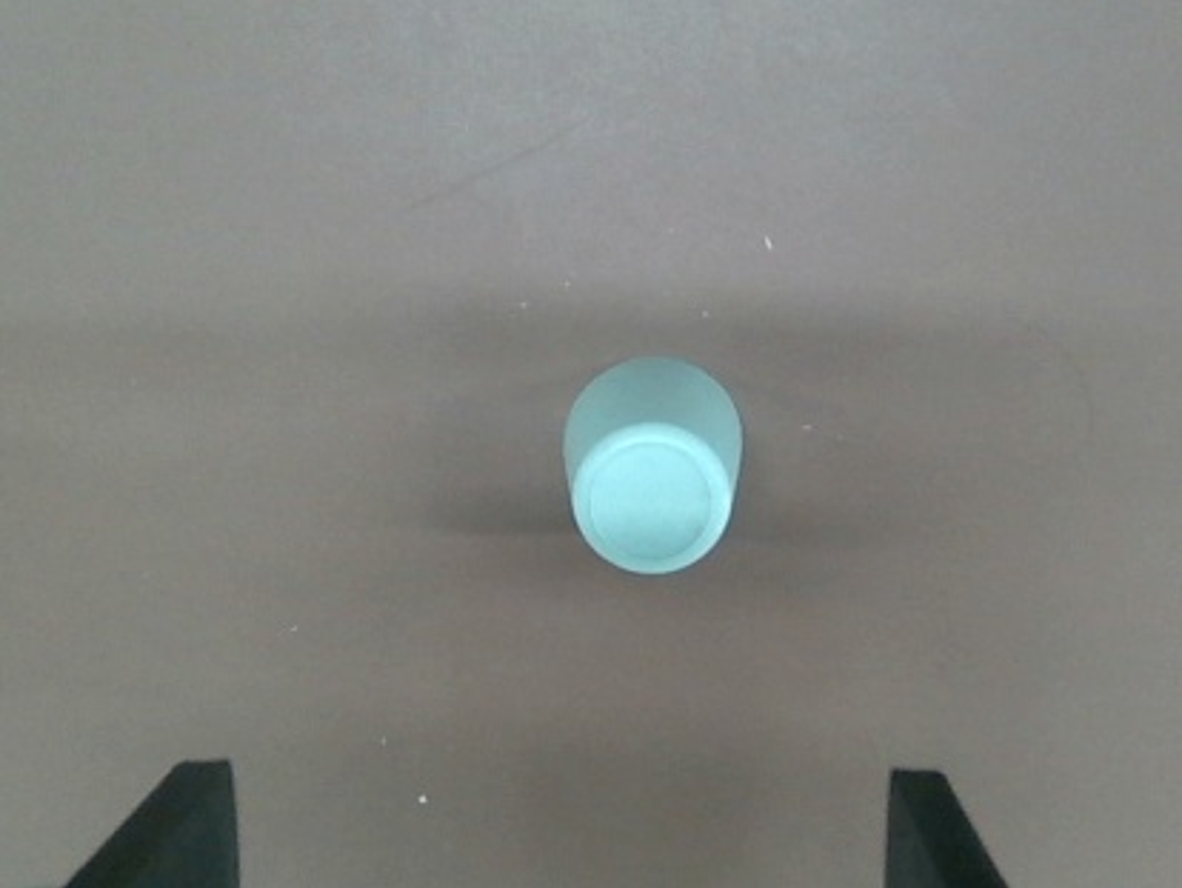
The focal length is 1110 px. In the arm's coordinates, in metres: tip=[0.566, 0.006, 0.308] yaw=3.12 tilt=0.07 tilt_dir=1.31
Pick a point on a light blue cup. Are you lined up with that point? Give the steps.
Light blue cup: at (655, 429)
Where the gripper would land: (619, 444)
Gap right in the picture ≈ 0.013 m
Gap up in the picture ≈ 0.005 m
Picture right, in the arm's axes = (cos(yaw), sin(yaw)) = (cos(3.12), sin(3.12)) = (-1.000, 0.022)
Picture up, in the arm's axes = (-sin(yaw), cos(yaw)) = (-0.022, -1.000)
Move = gap right · picture right + gap up · picture up = 0.013 · (-1.000, 0.022) + 0.005 · (-0.022, -1.000) = (-0.013, -0.005) m
Target = tip + move = (0.566, 0.006) + (-0.013, -0.005) = (0.553, 0.001) m
Length of the move = √((-0.013)² + (-0.005)²) = 0.014 m
Lined up (within 0.02 m)? 0.014 < 0.02, so yes
